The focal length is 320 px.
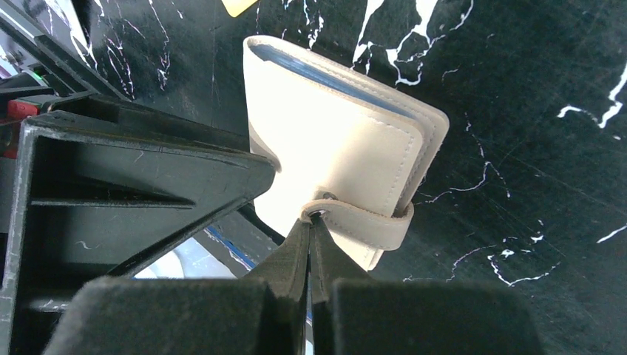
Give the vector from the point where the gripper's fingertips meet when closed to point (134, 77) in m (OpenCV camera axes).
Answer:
(-0.118, -0.088, 0.062)

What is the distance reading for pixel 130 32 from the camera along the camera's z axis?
0.181 meters

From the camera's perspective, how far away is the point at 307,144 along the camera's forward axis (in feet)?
0.421

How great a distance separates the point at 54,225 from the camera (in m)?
0.108

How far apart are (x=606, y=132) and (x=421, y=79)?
0.159 feet

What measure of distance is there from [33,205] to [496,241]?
0.154 metres

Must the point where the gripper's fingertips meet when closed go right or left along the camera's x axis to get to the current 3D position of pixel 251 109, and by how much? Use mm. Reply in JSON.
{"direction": "left", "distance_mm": 25}

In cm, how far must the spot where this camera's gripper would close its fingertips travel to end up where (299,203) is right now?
1.3

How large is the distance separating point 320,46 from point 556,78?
0.071 m

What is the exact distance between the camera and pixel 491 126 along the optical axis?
0.095m

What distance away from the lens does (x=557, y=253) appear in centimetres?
10.6

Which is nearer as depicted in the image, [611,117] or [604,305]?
[611,117]

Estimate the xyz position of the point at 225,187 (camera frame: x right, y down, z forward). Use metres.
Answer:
(-0.036, 0.003, 0.130)

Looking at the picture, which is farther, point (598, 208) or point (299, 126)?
point (299, 126)

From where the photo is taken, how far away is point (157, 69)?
0.188 m

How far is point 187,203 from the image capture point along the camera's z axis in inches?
4.92

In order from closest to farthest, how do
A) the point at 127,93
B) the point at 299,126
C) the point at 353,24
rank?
the point at 353,24
the point at 299,126
the point at 127,93

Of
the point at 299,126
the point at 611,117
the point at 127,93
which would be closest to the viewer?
the point at 611,117

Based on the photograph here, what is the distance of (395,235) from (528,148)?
0.057 metres

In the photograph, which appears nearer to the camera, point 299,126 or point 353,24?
point 353,24

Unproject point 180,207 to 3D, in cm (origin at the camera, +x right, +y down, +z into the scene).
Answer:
(-5.2, 1.0, 12.4)

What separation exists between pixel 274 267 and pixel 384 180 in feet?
0.171

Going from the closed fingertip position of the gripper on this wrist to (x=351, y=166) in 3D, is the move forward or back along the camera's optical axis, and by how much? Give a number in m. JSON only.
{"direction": "back", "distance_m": 0.029}

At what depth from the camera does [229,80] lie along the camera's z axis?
6.05 inches

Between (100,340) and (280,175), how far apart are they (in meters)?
0.124

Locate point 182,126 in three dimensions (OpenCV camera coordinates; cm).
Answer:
(-6.3, -2.6, 15.3)

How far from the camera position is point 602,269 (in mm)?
100
